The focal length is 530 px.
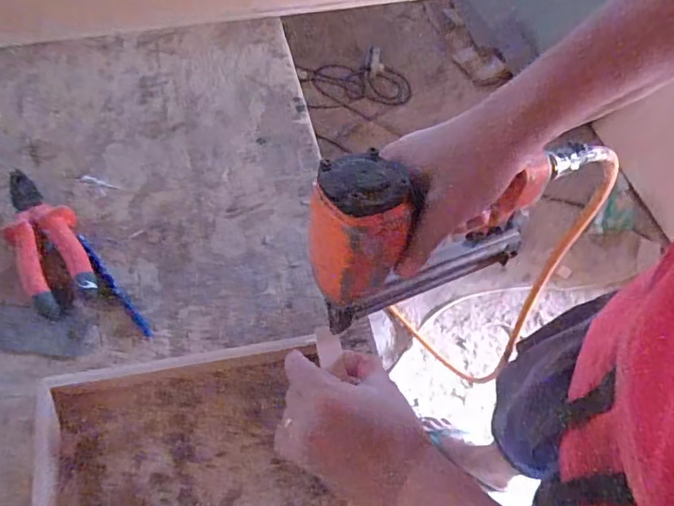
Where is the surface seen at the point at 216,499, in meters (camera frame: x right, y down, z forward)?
(-0.097, 0.199, 0.423)

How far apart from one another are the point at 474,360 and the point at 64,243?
1.07m

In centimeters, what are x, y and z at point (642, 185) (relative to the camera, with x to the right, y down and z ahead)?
(89.4, -19.8, 153.6)

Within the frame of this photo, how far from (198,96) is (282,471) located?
0.44 metres

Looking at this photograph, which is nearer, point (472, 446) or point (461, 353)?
point (472, 446)

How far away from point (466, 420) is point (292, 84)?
918 millimetres

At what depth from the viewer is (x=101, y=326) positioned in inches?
19.05

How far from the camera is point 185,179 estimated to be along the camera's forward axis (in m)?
0.57

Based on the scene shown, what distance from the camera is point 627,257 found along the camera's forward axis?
1478 mm

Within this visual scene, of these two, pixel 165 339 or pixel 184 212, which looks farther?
pixel 184 212

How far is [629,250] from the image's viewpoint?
1491 mm

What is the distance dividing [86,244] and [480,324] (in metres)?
1.09

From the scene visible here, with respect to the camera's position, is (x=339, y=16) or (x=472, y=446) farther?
(x=472, y=446)

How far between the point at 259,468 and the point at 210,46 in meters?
0.51

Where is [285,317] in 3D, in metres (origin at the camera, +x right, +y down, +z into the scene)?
(-0.049, 0.062, 0.502)

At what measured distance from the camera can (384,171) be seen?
343mm

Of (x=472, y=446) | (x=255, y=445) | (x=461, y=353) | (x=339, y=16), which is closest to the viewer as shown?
(x=255, y=445)

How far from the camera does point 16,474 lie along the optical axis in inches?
16.43

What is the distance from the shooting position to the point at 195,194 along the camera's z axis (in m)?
0.56

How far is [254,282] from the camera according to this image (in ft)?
1.71

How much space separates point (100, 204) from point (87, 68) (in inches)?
8.29

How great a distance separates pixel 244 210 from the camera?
0.56m

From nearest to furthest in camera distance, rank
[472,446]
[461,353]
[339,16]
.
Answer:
[339,16] → [472,446] → [461,353]
